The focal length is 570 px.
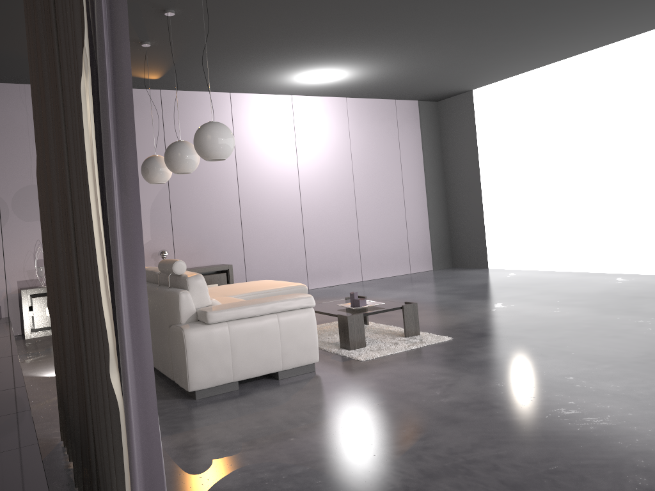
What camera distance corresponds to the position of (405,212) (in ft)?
31.8

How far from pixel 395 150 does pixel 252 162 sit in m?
2.65

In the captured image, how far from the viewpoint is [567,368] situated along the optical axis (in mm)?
3482

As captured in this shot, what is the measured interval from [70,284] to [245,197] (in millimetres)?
6078

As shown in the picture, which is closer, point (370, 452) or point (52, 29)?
point (52, 29)

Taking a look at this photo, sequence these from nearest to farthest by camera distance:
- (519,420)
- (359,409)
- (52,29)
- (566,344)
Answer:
(52,29) < (519,420) < (359,409) < (566,344)

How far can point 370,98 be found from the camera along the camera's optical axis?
944 cm

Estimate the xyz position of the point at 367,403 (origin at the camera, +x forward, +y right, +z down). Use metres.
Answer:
(3.16, 0.22, 1.04)

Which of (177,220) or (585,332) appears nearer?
(585,332)

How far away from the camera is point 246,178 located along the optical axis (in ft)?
27.1

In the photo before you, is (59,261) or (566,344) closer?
(59,261)

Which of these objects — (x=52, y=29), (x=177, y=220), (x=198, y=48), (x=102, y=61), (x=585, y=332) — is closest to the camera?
(x=102, y=61)

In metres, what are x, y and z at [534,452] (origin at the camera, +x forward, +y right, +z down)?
(2.35, 0.86, 0.98)

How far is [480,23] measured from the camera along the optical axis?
20.0ft

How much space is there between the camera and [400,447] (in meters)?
2.53

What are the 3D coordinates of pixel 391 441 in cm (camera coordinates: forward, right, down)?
(260, 29, 103)

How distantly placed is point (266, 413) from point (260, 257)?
5229mm

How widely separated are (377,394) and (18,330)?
5207 millimetres

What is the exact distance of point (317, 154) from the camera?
8882mm

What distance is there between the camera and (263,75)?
7.40 m

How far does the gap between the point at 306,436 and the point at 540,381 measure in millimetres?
1441

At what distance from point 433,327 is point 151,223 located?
13.8ft

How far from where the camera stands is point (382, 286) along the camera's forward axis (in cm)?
829
